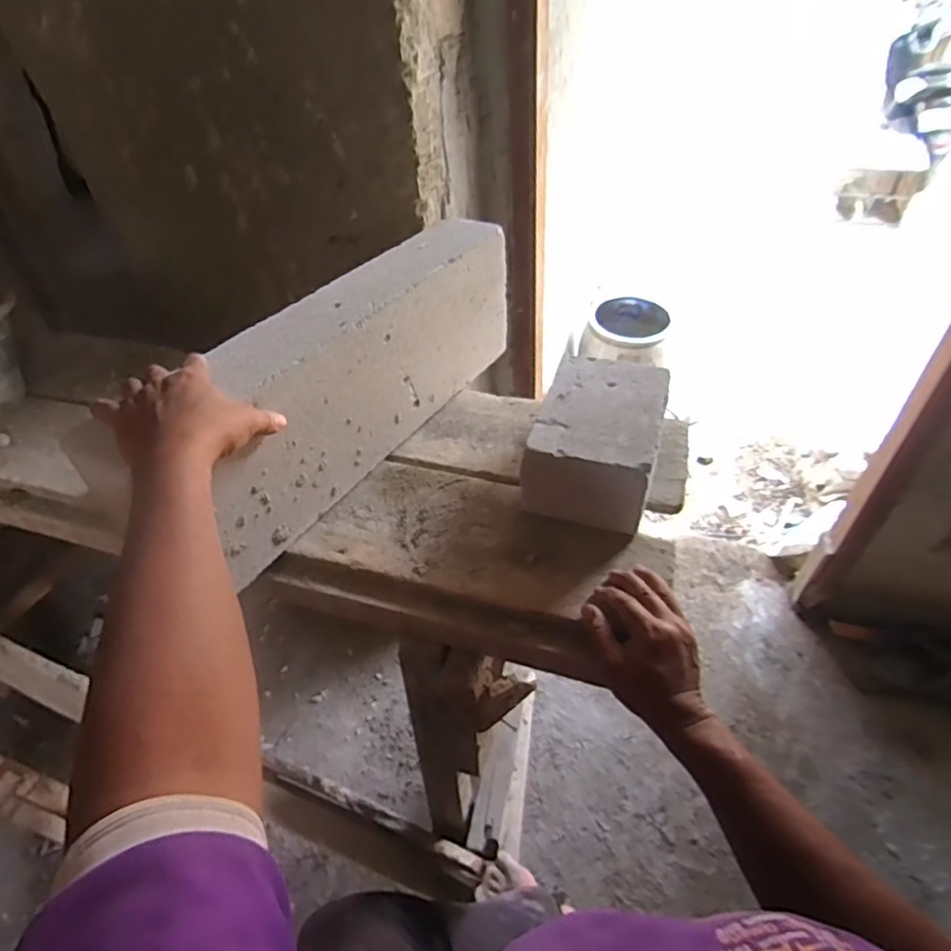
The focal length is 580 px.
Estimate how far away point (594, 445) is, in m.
0.622
